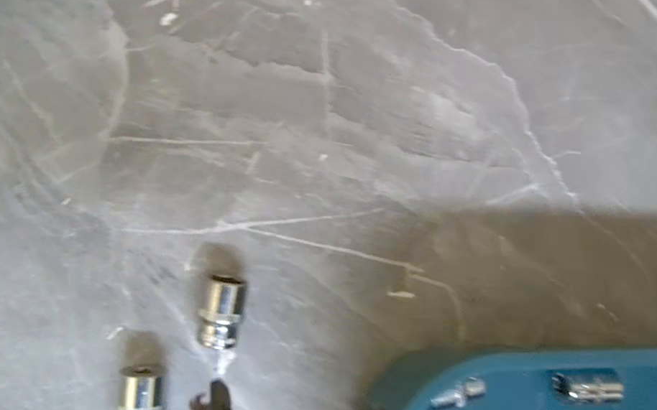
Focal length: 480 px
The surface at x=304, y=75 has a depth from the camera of 228 mm.
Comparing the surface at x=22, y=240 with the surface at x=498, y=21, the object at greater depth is the surface at x=498, y=21.
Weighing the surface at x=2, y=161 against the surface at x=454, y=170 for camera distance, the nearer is the surface at x=2, y=161.
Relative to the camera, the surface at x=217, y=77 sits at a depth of 219 mm.
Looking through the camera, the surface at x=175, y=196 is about 211 mm away.
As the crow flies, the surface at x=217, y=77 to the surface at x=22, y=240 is 108 mm.
